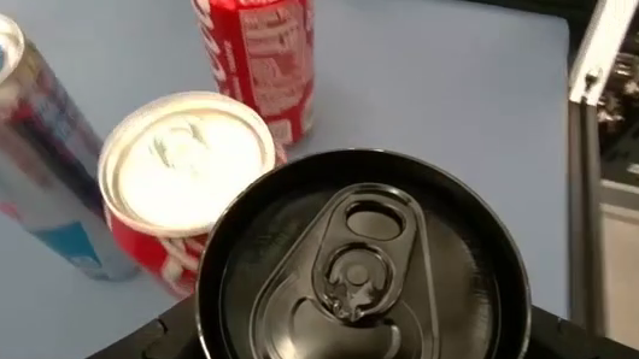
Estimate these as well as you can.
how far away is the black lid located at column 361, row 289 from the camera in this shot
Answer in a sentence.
Looking through the camera, the black lid located at column 361, row 289 is about 7.0 cm away.
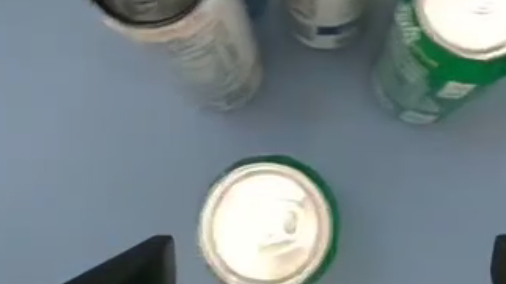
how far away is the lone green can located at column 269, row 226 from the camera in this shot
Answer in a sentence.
Looking through the camera, the lone green can located at column 269, row 226 is about 21.5 cm away.
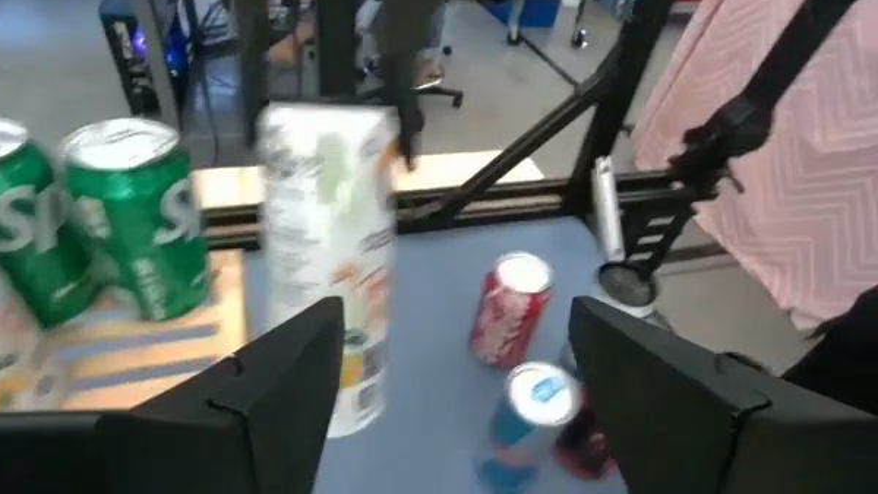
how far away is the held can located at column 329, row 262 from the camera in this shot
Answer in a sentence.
Looking through the camera, the held can located at column 329, row 262 is about 19.9 cm away.
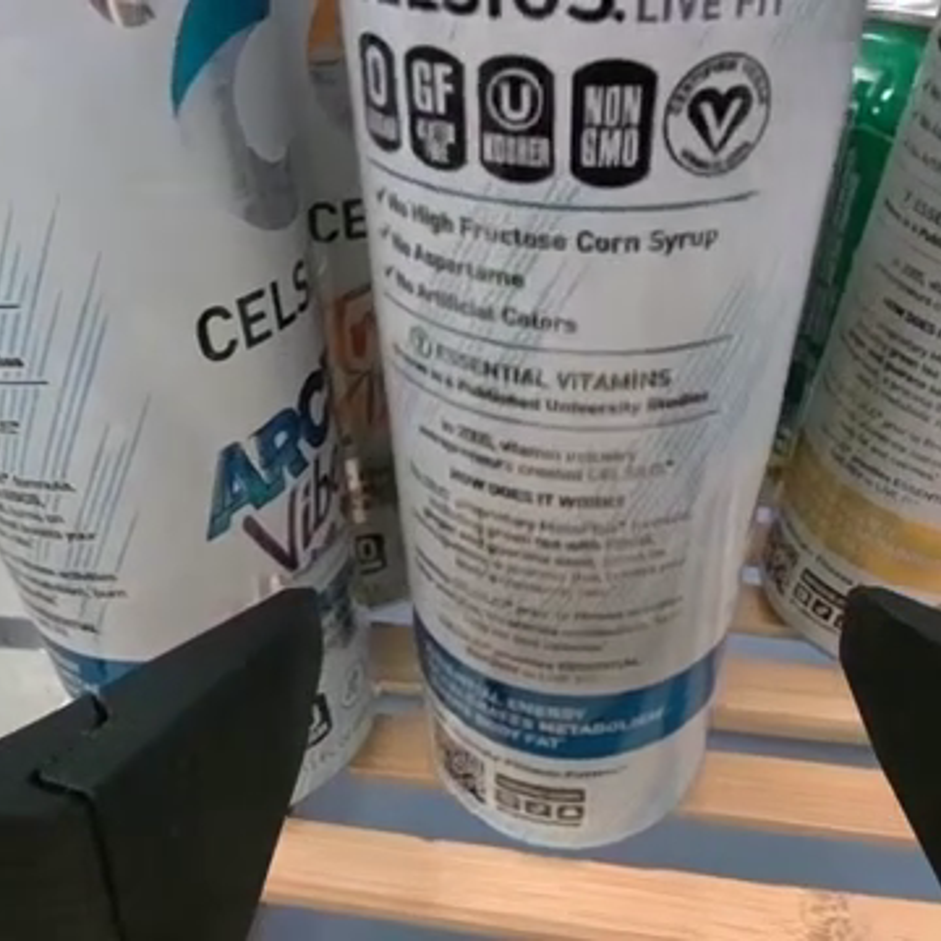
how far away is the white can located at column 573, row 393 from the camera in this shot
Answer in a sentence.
Looking through the camera, the white can located at column 573, row 393 is about 9.9 cm away.
